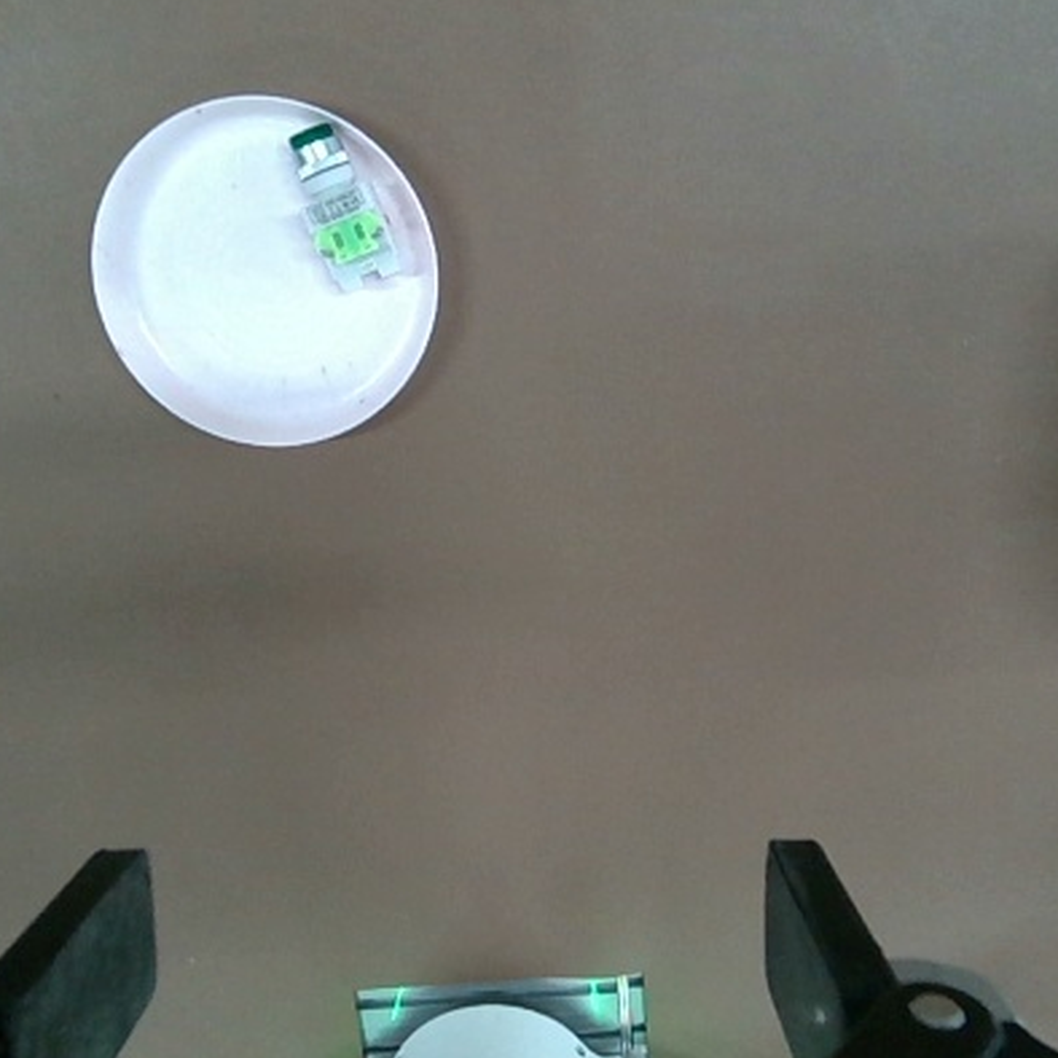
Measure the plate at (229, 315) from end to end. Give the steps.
True size: about 18.3 cm
Edges: (264, 98), (264, 444)
Size in the image = 444 - 98 = 346 px
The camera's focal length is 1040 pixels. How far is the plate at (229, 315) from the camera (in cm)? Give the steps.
Distance from the camera = focal length * true size / size in the image = 1040 * 18.3 / 346 = 55.0 cm
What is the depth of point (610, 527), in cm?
60.8
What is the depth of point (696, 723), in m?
0.64
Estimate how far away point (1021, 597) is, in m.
0.62
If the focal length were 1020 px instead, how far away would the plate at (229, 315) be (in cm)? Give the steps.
Distance from the camera = focal length * true size / size in the image = 1020 * 18.3 / 346 = 53.9 cm
